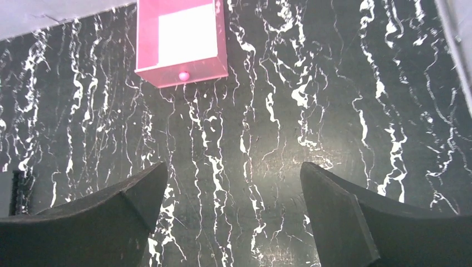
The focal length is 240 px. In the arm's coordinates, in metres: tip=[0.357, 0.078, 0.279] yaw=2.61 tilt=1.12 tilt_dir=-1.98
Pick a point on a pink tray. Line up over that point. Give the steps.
Pink tray: pixel (181, 39)
Spot straight below the gripper: (270, 182)
Gap right in the image ≈ -0.167 m
Gap up in the image ≈ 0.290 m
Image right, in the arm's axes = (cos(yaw), sin(yaw)) = (cos(2.61), sin(2.61)) = (-0.862, 0.507)
Image up, in the arm's axes = (-sin(yaw), cos(yaw)) = (-0.507, -0.862)
Move = gap right × image right + gap up × image up = -0.167 × (-0.862, 0.507) + 0.290 × (-0.507, -0.862) = (-0.003, -0.335) m
New position = tip + move = (0.357, 0.078) + (-0.003, -0.335) = (0.354, -0.257) m
Length of the move = √((-0.003)² + (-0.335)²) = 0.335 m
Lined up before the move (within 0.02 m)? 0.335 ≥ 0.02, so no
